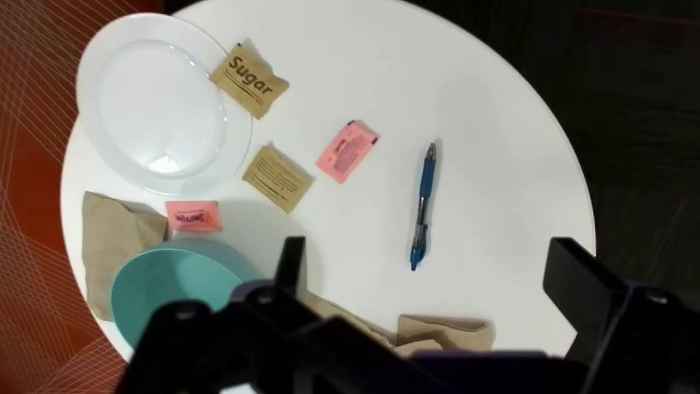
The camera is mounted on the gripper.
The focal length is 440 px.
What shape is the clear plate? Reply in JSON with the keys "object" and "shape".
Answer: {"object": "clear plate", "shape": "round"}
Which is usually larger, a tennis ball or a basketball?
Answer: A basketball
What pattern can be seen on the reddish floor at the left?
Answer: It has thin, pale lines that cross one another.
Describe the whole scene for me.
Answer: A camera looks down at a white table with a rounded edge, with black gripper parts showing along the bottom of the view. On the table are a clear plate, a teal container, a pen, some brown and pink packets, and some brown paper or napkins. The floor is reddish with a line pattern on the left and very dark on the right.
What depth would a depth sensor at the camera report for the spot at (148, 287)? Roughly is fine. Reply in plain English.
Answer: Around 52 cm.
